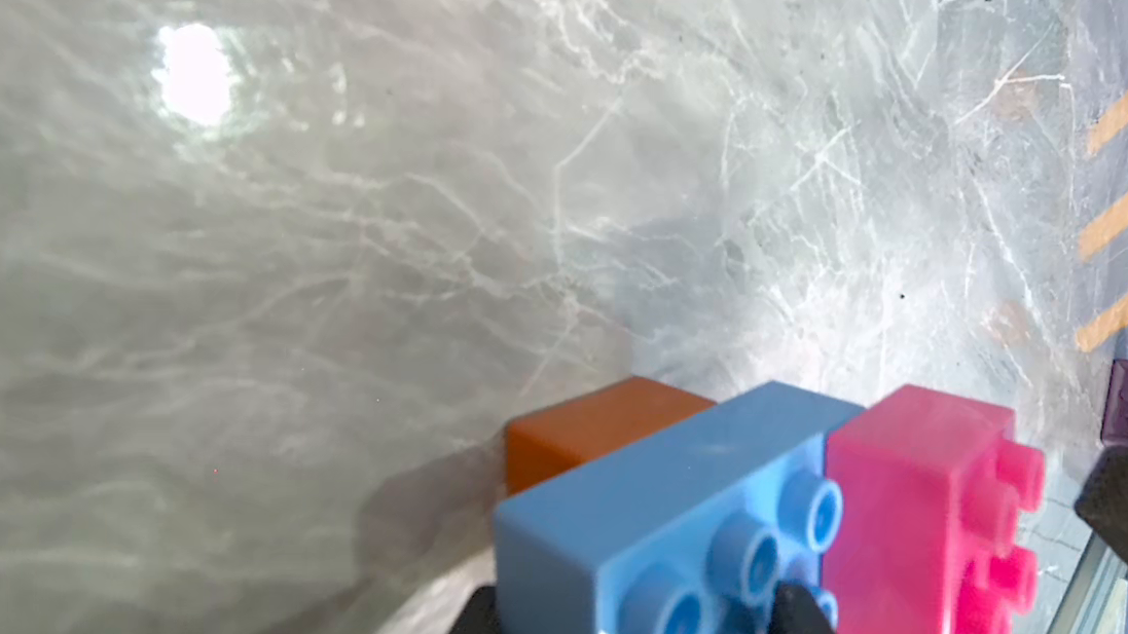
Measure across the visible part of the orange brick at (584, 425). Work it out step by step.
True size ≈ 3.2 cm
Edge pixels: (506, 460), (674, 387)
Apparent size = √((674 − 506)² + (460 − 387)²) = 183 px
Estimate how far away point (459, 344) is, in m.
0.103
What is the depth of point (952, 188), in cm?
24.2
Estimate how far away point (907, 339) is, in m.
0.224
